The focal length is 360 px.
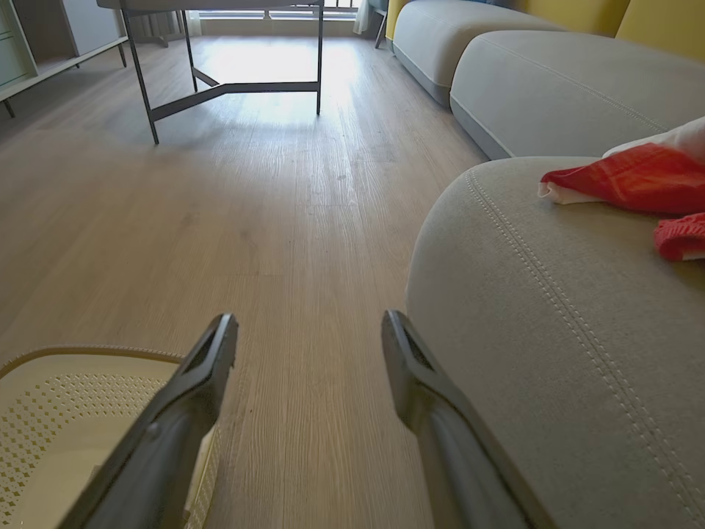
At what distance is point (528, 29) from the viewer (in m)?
1.500

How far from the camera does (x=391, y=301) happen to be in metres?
0.761

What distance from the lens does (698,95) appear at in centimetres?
73.9

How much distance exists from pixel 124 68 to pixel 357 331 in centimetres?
242.7

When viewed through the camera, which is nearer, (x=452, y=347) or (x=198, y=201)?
(x=452, y=347)

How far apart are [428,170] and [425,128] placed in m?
0.385

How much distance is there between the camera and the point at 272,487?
1.567 ft

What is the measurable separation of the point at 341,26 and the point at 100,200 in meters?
2.967

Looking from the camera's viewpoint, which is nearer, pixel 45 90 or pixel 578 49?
pixel 578 49

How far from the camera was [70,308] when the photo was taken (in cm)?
67.7

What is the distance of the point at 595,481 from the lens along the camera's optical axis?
23.1 centimetres

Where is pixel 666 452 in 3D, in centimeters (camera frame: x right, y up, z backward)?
(16.6, -9.9, -20.8)

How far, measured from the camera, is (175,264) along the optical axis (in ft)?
2.615

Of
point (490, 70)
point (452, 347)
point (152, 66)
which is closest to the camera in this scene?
point (452, 347)

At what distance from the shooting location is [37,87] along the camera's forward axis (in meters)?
1.776

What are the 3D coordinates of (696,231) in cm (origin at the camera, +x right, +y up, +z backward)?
(23.3, 2.2, -27.1)

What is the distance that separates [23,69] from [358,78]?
1.587m
